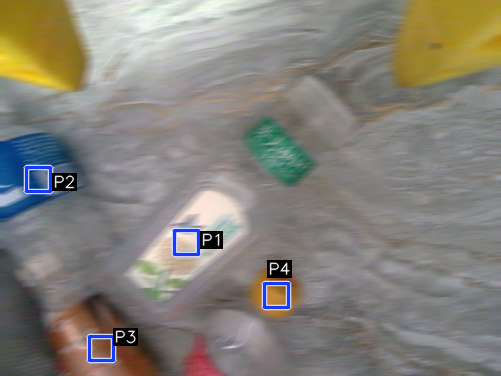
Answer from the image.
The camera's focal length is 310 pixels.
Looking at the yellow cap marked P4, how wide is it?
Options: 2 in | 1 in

1 in

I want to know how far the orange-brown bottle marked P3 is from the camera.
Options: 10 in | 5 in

10 in

